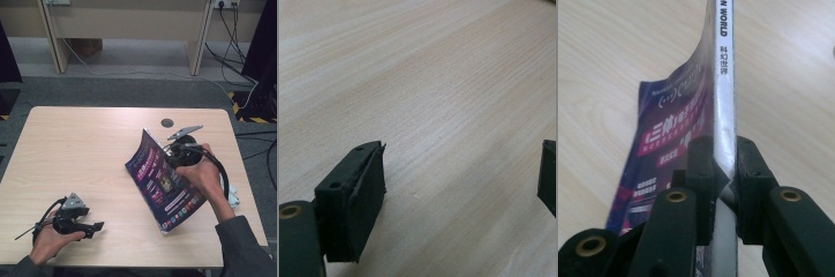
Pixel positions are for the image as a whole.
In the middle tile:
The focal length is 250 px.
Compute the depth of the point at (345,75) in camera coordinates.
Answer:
Roughly 13.5 centimeters.
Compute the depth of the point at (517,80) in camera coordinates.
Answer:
Roughly 14.4 centimeters.
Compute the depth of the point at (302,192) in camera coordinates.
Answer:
Roughly 10.8 centimeters.
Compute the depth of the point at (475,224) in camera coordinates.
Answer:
Roughly 10.7 centimeters.
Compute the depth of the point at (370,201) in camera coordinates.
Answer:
Roughly 8.0 centimeters.
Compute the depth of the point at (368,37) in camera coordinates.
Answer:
Roughly 14.7 centimeters.
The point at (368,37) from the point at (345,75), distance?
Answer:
Roughly 3.0 centimeters.
